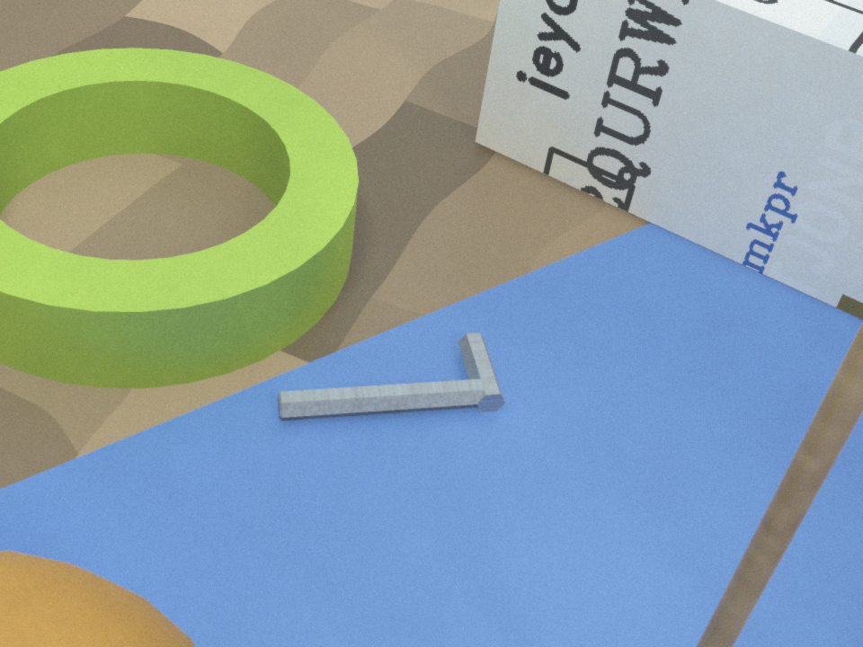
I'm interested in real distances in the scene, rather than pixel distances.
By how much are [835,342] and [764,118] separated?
0.205 ft

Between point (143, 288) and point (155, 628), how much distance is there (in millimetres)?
115

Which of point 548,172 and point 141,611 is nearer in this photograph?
point 141,611

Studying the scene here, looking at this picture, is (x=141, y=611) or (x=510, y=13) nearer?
(x=141, y=611)

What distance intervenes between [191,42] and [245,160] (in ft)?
0.25

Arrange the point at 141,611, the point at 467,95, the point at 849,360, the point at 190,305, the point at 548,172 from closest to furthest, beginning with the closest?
the point at 849,360 < the point at 141,611 < the point at 190,305 < the point at 548,172 < the point at 467,95

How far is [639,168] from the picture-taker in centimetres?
32.4

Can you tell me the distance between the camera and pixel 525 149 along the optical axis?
343 mm

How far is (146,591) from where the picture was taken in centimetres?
22.4

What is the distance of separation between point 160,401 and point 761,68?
169mm

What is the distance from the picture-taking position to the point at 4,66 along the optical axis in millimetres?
354

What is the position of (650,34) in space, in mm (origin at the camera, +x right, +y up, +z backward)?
(57, 76, -300)

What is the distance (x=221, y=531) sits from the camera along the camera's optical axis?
23.7 centimetres

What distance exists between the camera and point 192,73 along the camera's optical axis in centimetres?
31.9

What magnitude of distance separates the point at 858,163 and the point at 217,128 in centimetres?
17.1

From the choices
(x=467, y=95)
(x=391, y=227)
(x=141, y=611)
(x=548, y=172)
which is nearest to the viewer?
(x=141, y=611)

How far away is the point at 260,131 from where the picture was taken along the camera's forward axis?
1.020 feet

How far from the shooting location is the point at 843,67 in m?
0.28

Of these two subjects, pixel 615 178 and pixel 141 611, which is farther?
pixel 615 178

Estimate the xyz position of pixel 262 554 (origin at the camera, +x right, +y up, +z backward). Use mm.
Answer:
(-35, -47, -234)

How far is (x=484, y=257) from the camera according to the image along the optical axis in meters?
0.31

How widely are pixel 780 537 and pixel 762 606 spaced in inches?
4.02

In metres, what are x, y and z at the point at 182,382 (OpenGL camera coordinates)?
(-0.058, -0.014, -0.266)
